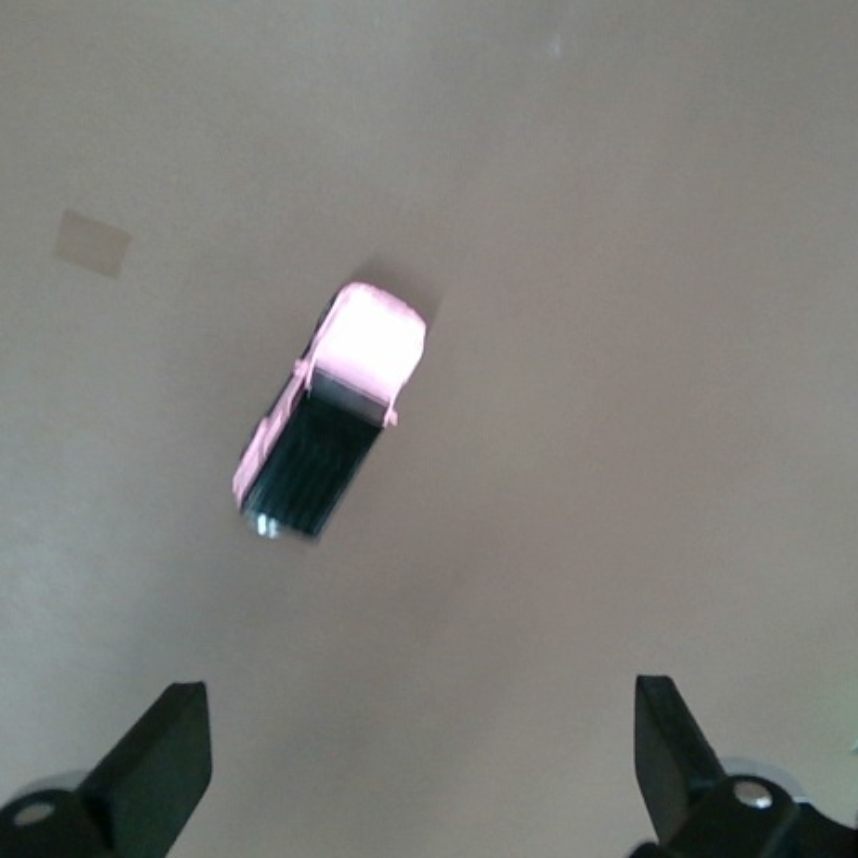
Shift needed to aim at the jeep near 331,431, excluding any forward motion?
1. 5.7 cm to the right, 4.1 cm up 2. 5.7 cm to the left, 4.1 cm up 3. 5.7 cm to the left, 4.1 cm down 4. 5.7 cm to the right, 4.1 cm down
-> 2. 5.7 cm to the left, 4.1 cm up
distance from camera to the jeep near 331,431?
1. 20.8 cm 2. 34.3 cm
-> 2. 34.3 cm
